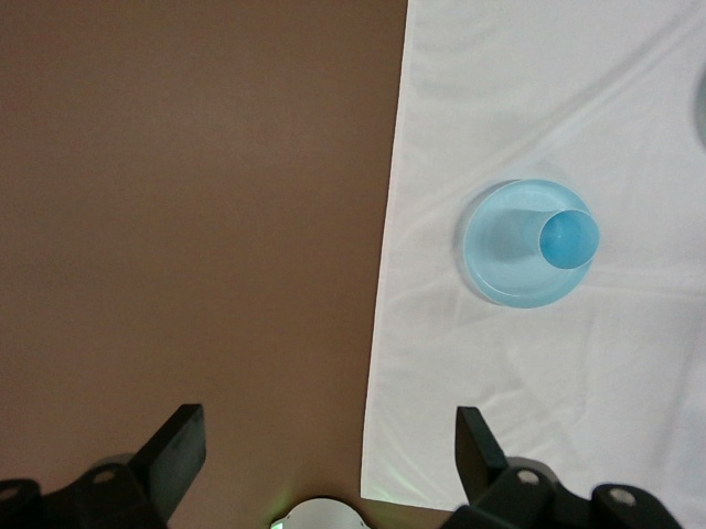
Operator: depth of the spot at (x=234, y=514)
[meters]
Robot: 0.742 meters.
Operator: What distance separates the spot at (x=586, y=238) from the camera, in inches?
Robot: 21.1 inches.
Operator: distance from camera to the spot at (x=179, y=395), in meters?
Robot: 0.693 meters.
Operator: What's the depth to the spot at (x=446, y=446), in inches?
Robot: 27.3 inches.
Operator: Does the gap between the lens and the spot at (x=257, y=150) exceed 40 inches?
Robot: No.
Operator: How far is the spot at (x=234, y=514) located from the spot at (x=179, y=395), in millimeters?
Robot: 241 millimeters.
